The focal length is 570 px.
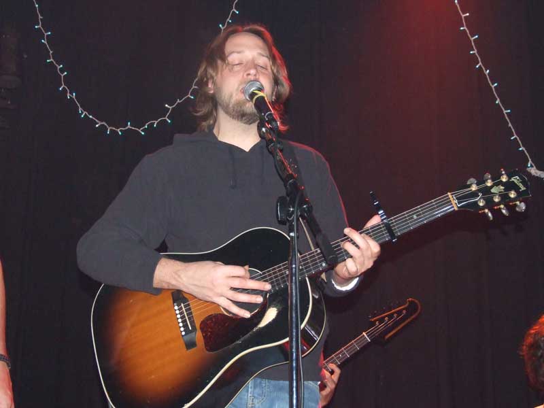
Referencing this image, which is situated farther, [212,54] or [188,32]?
[188,32]

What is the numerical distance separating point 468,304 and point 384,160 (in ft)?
4.07

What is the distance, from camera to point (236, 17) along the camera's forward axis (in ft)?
14.9

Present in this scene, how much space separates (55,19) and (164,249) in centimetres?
196

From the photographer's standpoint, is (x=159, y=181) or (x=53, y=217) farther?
(x=53, y=217)

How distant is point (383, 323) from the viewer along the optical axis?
156 inches

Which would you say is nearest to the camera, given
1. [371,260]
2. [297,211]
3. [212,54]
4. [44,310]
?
[297,211]

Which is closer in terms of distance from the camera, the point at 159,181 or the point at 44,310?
the point at 159,181

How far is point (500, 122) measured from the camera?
4.35m

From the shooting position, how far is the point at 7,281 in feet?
13.1

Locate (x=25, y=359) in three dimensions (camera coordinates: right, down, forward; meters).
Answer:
(-1.71, 1.08, 3.95)

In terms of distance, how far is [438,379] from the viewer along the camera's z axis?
4.13 metres

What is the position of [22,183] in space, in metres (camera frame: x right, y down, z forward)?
(-1.81, -0.15, 4.13)

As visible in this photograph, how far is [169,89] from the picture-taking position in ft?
14.6

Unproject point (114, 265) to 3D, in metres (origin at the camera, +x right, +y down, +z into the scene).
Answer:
(-0.63, 0.24, 2.27)

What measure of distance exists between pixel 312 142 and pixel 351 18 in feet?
3.51

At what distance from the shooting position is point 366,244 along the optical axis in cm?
213

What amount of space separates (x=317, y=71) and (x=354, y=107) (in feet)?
1.33

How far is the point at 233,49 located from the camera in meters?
2.81

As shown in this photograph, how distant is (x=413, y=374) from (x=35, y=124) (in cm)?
334

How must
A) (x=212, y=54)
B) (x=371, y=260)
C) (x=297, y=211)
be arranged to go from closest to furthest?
(x=297, y=211) < (x=371, y=260) < (x=212, y=54)

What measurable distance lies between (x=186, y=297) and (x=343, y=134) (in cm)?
249

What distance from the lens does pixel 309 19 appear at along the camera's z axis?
179 inches
